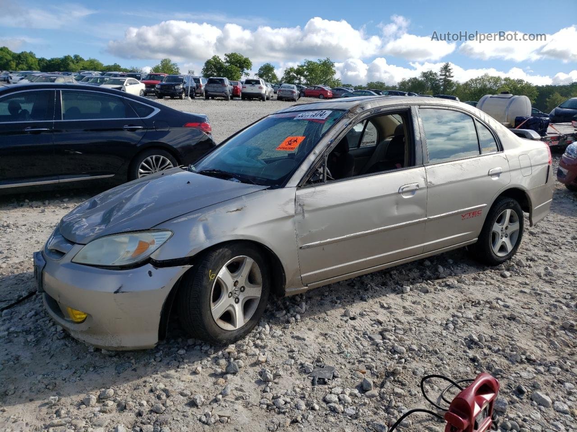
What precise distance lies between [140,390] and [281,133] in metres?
2.17

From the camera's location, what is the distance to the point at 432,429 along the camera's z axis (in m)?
2.38

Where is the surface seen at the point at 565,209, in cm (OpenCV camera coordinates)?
(413, -9, 691)

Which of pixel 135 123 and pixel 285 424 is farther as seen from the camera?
pixel 135 123

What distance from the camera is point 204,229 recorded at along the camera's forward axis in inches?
111

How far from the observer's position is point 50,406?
2.51 meters

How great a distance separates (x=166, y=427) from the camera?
2.37 m

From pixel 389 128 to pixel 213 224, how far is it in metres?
2.12

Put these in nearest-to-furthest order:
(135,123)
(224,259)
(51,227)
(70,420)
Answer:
(70,420)
(224,259)
(51,227)
(135,123)

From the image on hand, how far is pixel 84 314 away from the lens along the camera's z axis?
275 centimetres

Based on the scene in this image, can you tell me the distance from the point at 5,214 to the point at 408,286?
16.2 feet

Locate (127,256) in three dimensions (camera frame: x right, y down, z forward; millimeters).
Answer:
(-943, 237, 2721)

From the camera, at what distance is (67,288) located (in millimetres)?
2738

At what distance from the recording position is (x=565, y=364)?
2955 millimetres

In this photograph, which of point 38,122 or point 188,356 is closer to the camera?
point 188,356

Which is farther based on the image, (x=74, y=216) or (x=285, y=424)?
(x=74, y=216)

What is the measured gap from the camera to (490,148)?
4.28 m

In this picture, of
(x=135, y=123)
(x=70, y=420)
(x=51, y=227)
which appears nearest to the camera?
(x=70, y=420)

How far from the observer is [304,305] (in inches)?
143

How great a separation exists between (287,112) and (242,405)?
251cm

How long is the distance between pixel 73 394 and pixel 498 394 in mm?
2412

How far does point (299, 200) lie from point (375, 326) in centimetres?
109

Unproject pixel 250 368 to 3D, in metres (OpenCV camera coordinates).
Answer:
(-0.24, 0.95, 2.88)
